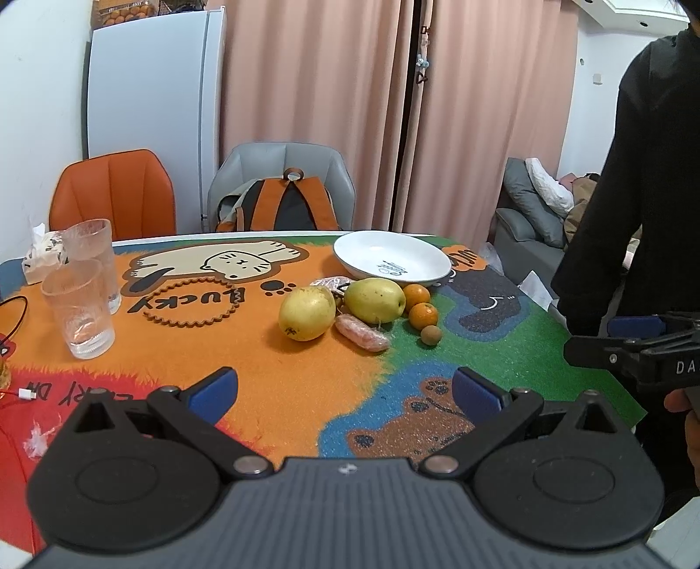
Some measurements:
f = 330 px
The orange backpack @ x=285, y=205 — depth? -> ~92.4 cm
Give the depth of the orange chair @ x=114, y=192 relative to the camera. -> ~90.4 cm
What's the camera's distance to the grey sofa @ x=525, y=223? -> ~199.4 cm
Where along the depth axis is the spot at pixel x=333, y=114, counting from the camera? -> ~154.0 cm
